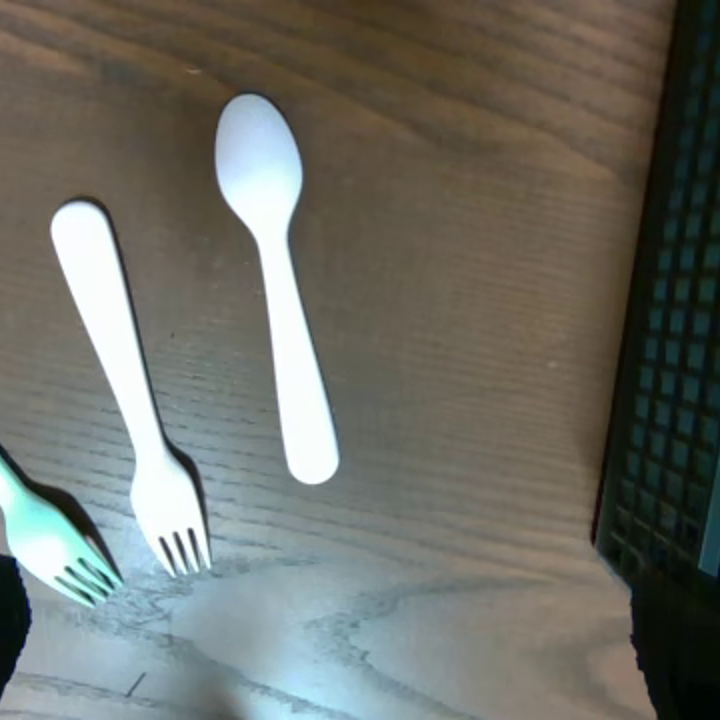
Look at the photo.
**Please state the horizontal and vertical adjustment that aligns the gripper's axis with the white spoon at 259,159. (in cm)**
You'd move 2.4 cm to the left and 3.1 cm up.

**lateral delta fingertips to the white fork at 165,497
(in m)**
Probably 0.064 m to the left.

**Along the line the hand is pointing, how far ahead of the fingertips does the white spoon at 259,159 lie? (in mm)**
About 196 mm along the axis.

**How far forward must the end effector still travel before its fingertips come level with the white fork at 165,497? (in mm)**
It's 148 mm.

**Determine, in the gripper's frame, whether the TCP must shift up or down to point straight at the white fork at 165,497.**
For pointing at the white fork at 165,497, the required vertical shift in the tool frame is down.

